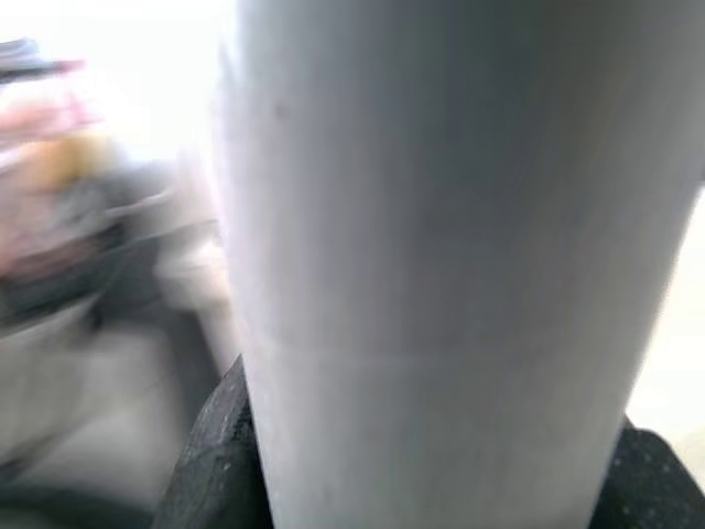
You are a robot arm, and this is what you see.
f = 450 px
From this vantage point, how far off is point (405, 418)? Answer in centimetres. -> 5.5 cm
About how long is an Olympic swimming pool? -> 50 metres
Let me know the depth of the point located at (452, 241). Answer in centimetres. -> 4.6 cm
Range to point (641, 108)? Answer in centimetres. -> 4.1 cm
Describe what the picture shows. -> A close-up view of a large, smooth grey surface between two dark gripper tips, with a bright, blurred background.
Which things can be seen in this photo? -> A smooth grey tapered object, dark gripper tips on either side of it, and a blurry, colourful clutter on the left.
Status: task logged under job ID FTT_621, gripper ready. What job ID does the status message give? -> The job ID is FTT_621.
